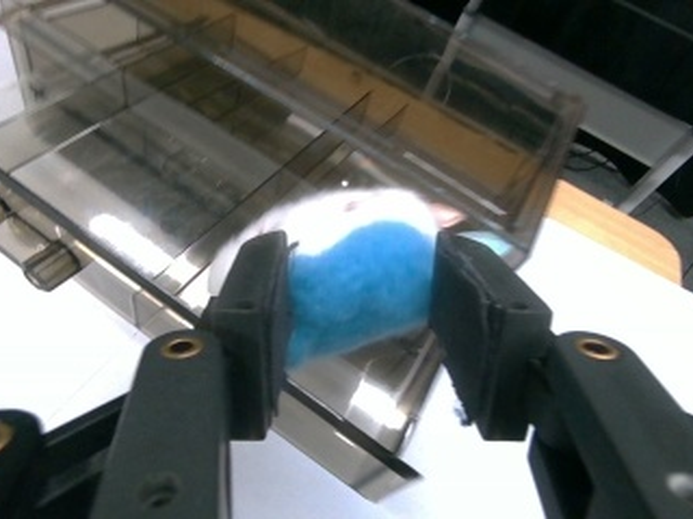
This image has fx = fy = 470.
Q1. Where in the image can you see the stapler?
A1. not in this picture

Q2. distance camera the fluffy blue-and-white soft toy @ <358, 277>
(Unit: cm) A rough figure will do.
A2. 10 centimetres

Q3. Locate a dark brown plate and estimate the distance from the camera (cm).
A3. not in view

